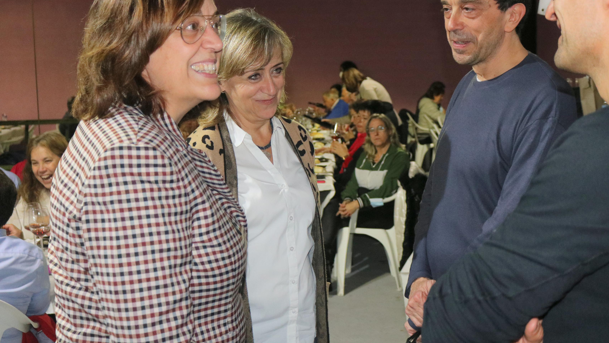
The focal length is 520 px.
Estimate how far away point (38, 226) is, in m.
2.357
